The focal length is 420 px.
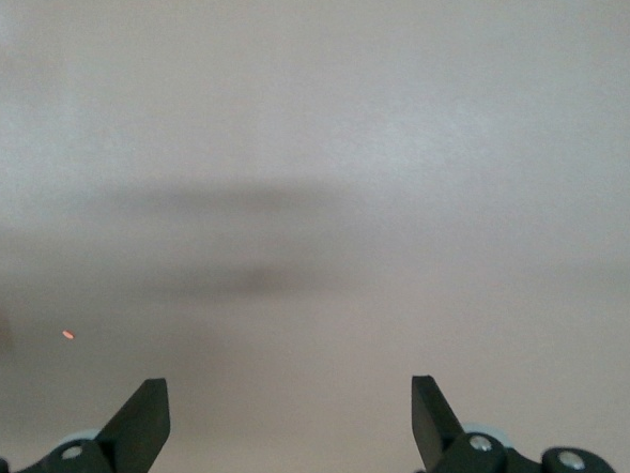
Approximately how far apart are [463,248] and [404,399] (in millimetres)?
193

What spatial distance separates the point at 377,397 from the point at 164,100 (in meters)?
0.423

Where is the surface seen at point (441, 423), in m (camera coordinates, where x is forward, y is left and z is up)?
(0.117, -0.036, -0.053)

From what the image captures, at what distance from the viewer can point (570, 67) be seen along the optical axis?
0.423 meters

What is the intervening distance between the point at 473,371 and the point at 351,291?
172 millimetres

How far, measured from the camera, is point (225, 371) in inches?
19.84

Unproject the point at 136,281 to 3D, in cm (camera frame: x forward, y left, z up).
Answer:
(49.5, 21.3, -5.4)

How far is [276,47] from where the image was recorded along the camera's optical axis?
17.42 inches

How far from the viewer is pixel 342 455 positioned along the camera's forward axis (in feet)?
1.669

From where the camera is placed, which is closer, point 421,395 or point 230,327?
point 421,395

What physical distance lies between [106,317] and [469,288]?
17.02 inches

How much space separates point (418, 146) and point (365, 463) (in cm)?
38.7

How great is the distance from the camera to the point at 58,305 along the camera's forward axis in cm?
50.8

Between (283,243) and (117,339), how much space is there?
0.242 m

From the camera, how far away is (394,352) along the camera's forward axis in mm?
484

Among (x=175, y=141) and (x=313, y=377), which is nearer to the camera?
(x=175, y=141)

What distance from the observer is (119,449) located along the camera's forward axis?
115 mm

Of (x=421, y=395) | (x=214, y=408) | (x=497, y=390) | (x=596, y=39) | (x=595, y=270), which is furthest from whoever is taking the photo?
(x=214, y=408)

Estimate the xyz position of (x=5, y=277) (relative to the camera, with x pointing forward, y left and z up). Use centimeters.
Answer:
(50.7, 38.0, -5.1)

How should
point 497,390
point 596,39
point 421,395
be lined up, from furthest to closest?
point 497,390
point 596,39
point 421,395

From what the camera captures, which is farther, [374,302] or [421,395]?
[374,302]

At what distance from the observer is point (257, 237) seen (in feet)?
1.560

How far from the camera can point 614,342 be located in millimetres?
463
